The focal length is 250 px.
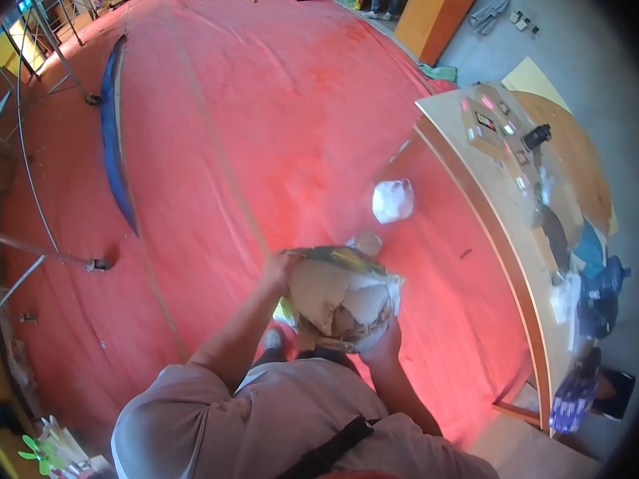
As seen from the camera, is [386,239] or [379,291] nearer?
[379,291]

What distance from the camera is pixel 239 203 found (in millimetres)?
1407

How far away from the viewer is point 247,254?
1346 millimetres

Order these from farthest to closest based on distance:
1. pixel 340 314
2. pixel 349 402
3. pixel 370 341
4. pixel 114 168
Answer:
1. pixel 114 168
2. pixel 340 314
3. pixel 370 341
4. pixel 349 402

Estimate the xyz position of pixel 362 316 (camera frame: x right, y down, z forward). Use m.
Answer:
(0.105, 0.182, 0.559)

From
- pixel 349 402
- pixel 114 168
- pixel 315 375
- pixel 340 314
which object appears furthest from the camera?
pixel 114 168

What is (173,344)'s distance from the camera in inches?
44.66

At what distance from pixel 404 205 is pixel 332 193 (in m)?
0.46

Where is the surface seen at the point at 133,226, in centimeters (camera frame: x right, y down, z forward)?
(-122.0, -9.3, 127.3)

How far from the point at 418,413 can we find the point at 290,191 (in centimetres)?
133.4

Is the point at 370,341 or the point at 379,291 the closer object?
the point at 370,341

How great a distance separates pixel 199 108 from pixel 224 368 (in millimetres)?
1900

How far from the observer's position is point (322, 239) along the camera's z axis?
1464mm

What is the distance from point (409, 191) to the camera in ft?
4.92

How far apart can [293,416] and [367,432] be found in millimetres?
81

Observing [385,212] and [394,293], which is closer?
[394,293]

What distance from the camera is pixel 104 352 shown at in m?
1.05

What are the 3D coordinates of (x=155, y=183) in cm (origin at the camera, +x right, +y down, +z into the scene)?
(-112.9, -39.8, 139.2)

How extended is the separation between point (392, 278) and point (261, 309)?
31.6cm

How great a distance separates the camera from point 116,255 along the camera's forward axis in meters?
1.19

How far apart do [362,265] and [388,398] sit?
0.30m

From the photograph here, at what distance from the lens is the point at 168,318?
1.19m

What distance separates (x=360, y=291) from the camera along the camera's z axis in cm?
60.3
